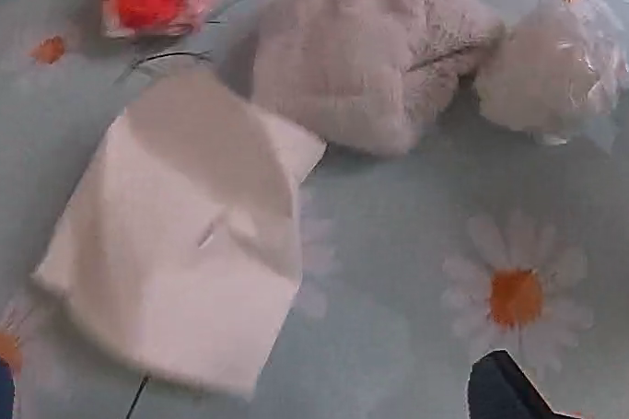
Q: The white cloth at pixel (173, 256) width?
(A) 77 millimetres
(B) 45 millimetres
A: A
